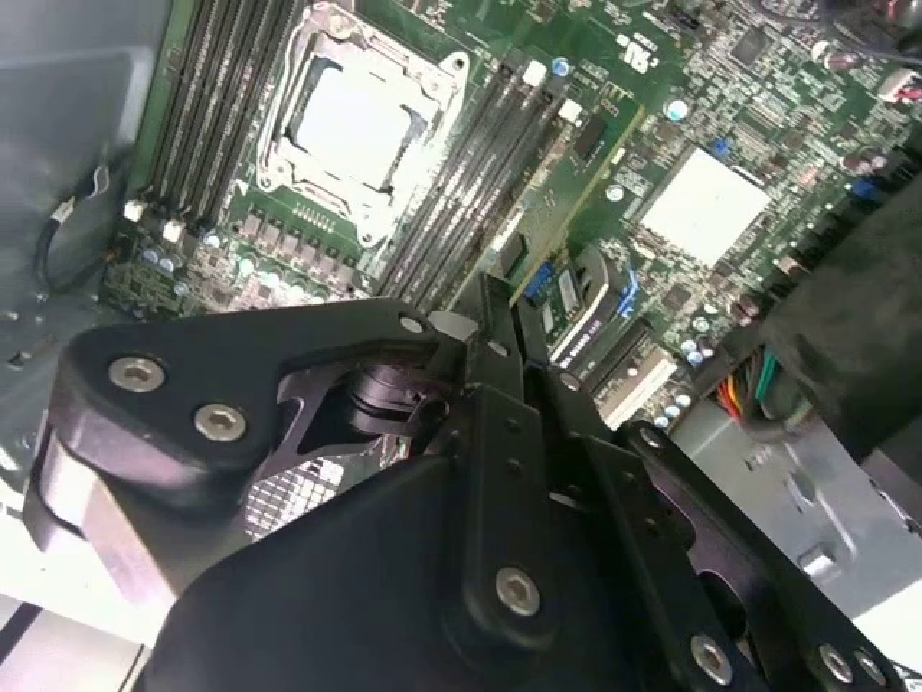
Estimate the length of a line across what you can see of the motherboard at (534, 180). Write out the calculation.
Actual size ≈ 32.2 cm
Edge pixels: (152, 93), (813, 245)
Size in the image = sqrt((813 - 152)^2 + (245 - 93)^2) = 678 px
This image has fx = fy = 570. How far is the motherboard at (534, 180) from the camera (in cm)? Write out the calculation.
Distance from the camera = focal length * actual size / size in the image = 570 * 32.2 / 678 = 27.1 cm
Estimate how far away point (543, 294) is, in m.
0.28
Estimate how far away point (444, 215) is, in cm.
28.2
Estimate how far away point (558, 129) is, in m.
0.26
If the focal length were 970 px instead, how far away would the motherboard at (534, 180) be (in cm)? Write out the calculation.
Distance from the camera = focal length * actual size / size in the image = 970 * 32.2 / 678 = 46.1 cm
